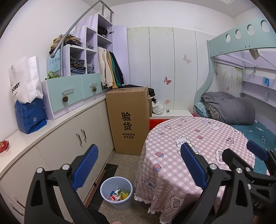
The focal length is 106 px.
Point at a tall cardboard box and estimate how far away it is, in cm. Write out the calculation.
Location: (128, 120)
Endpoints: (109, 124), (149, 119)
Apparent size = √((149 − 109)² + (124 − 119)²) = 40 px
Physical size ≈ 46.2 cm
Depth = focal length × physical size ÷ apparent size = 106 × 46.2 ÷ 40 = 122.4 cm
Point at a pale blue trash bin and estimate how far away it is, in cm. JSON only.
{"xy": [116, 193], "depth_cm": 71.1}
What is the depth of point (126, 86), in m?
1.540
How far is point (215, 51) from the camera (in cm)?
107.2
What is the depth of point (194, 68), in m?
1.453
